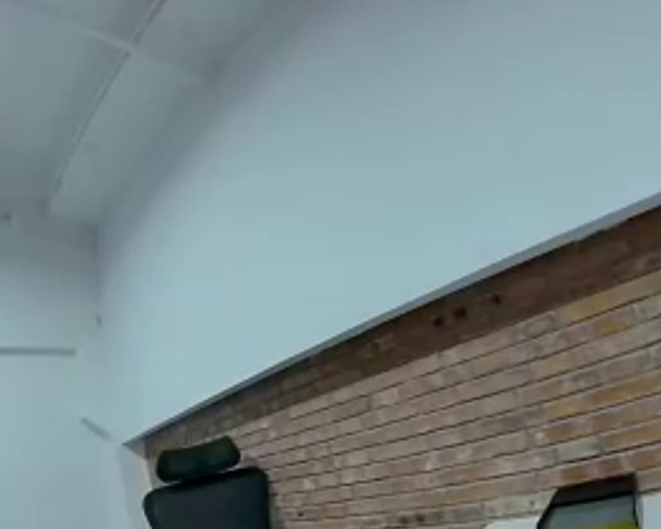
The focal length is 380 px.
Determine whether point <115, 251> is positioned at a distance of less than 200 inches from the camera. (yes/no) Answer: Yes
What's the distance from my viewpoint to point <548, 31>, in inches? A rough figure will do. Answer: Approx. 36 inches
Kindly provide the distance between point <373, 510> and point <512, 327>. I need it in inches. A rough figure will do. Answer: Approx. 31 inches
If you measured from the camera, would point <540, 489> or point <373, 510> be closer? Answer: Point <540, 489>
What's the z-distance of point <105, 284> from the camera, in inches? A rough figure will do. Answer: Approx. 106 inches
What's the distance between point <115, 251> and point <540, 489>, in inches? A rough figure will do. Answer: Approx. 113 inches
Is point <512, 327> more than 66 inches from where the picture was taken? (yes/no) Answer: No
